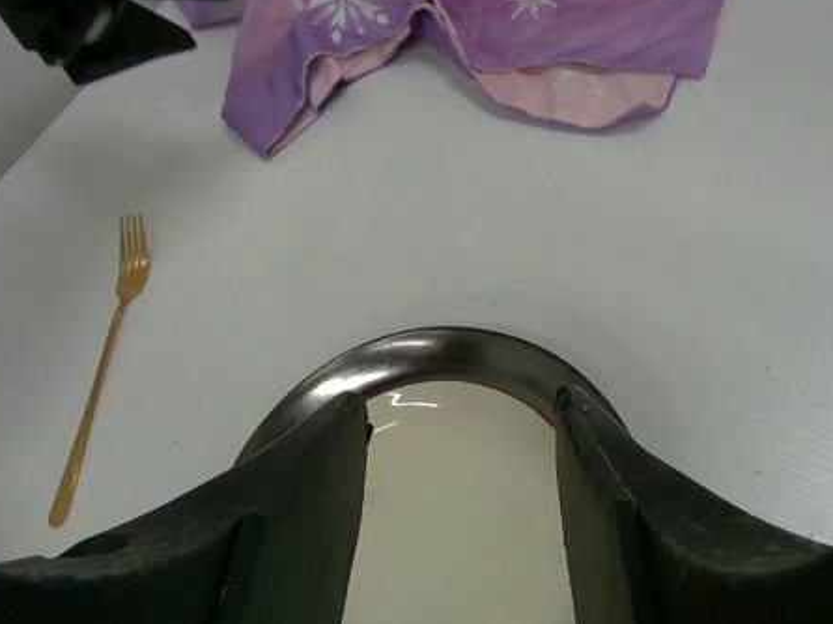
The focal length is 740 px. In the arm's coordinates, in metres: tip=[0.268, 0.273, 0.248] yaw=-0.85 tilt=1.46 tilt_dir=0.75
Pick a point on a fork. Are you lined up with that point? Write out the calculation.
Fork: at (135, 255)
Going straight down, the gripper lands at: (616, 613)
Offset right in the picture ~ -0.309 m
Offset up in the picture ~ 0.253 m
Picture right, in the arm's axes = (cos(yaw), sin(yaw)) = (cos(-0.85), sin(-0.85)) = (0.660, -0.751)
Picture up, in the arm's axes = (-sin(yaw), cos(yaw)) = (0.751, 0.660)
Move = offset right * picture right + offset up * picture up = -0.309 * (0.660, -0.751) + 0.253 * (0.751, 0.660) = (-0.014, 0.399) m
Goal = tip + move = (0.268, 0.273) + (-0.014, 0.399) = (0.254, 0.672) m
Distance to move = sqrt((-0.014)**2 + 0.399**2) = 0.399 m
Lined up (within 0.02 m)? 0.399 >= 0.02, so no
